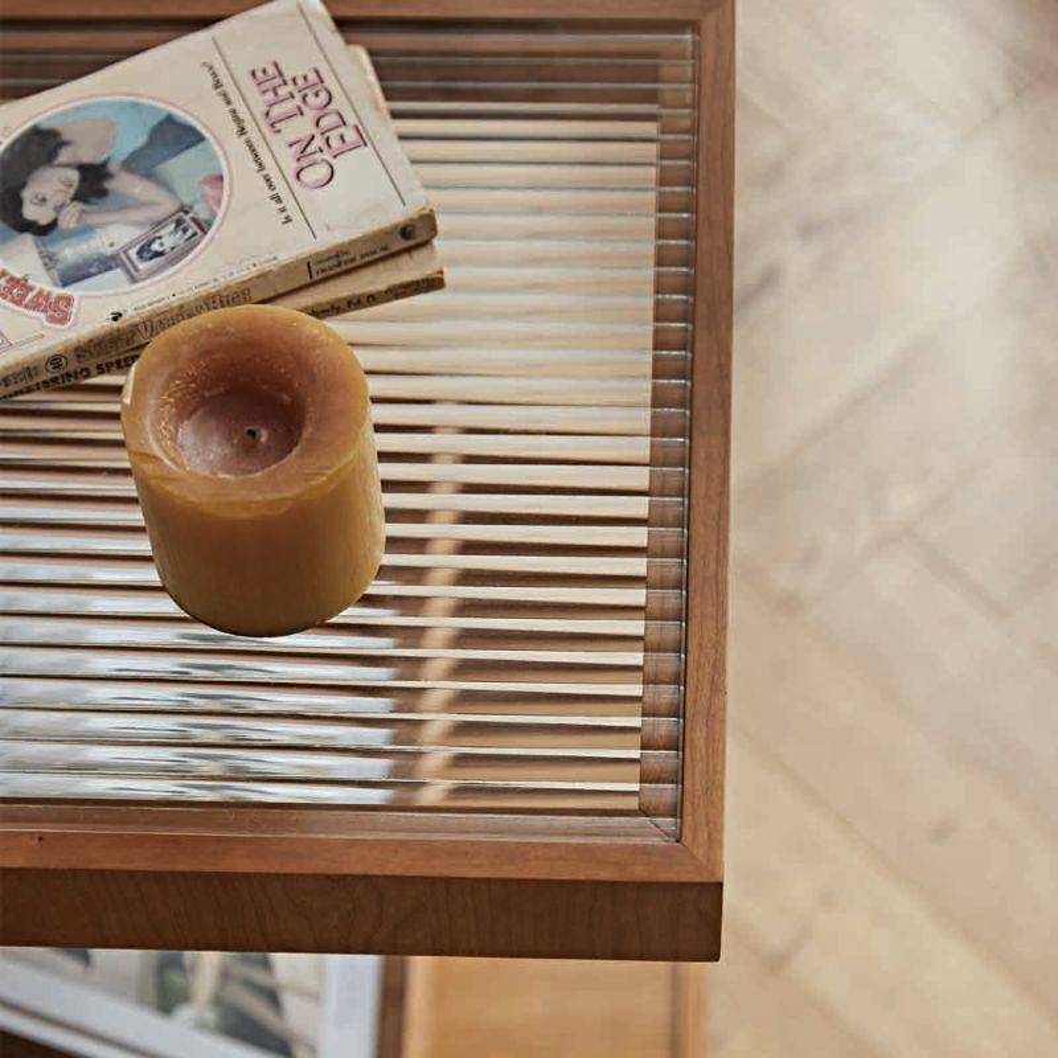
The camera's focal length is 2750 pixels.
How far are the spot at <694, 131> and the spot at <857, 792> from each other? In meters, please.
0.358 m.
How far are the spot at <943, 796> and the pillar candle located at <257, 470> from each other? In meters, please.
0.496 m.
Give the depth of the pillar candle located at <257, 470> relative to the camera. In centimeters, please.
84.9 cm.
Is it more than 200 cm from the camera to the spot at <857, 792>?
No.
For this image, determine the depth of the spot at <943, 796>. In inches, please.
48.8 in.
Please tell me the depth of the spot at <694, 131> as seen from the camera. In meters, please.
1.018 m.
